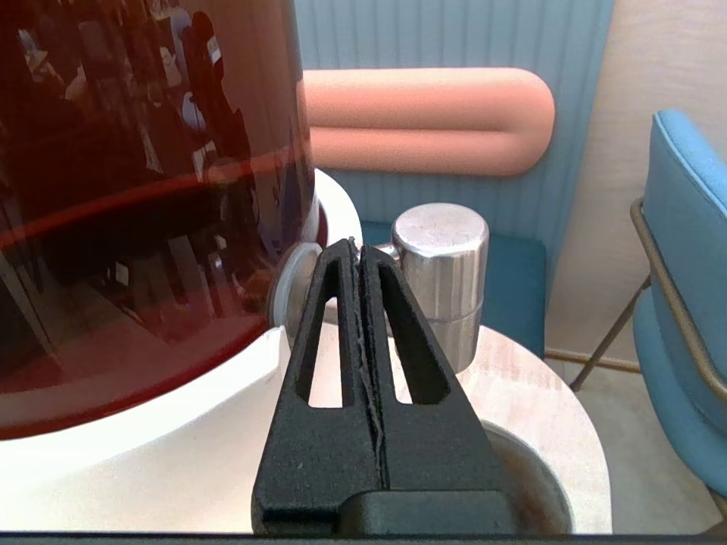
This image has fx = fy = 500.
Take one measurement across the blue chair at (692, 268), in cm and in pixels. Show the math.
Physical size ≈ 51.1 cm
Endpoints: (692, 124), (692, 471)
Size in the image = 471 − 124 = 347 px
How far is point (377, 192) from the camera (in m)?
1.214
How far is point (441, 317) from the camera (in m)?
0.125
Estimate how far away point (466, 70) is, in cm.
97.3
